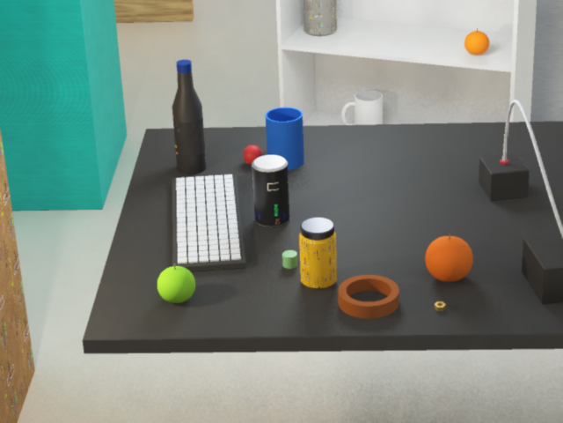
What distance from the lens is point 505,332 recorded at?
7.200 feet

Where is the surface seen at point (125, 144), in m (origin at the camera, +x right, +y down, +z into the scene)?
(-0.508, -0.216, 4.423)

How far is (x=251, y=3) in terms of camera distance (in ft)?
18.421

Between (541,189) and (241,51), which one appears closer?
(541,189)

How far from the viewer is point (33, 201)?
4014 mm

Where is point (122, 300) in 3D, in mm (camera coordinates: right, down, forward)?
(-271, 153, 2325)

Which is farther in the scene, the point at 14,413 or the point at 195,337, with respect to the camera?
the point at 14,413

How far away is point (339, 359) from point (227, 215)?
32.84 inches

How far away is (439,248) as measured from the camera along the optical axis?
230.9cm

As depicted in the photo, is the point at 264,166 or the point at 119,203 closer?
the point at 264,166

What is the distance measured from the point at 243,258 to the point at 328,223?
0.623ft

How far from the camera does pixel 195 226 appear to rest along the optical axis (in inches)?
99.10

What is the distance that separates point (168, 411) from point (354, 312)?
0.990 meters

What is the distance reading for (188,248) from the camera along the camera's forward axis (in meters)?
2.447

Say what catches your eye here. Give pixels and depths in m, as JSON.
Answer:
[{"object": "bottle", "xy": [188, 123], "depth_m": 2.700}, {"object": "mug", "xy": [285, 135], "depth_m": 2.718}]

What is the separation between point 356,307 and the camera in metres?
2.243

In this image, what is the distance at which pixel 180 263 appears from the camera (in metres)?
2.403

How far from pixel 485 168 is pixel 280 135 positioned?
0.414 meters
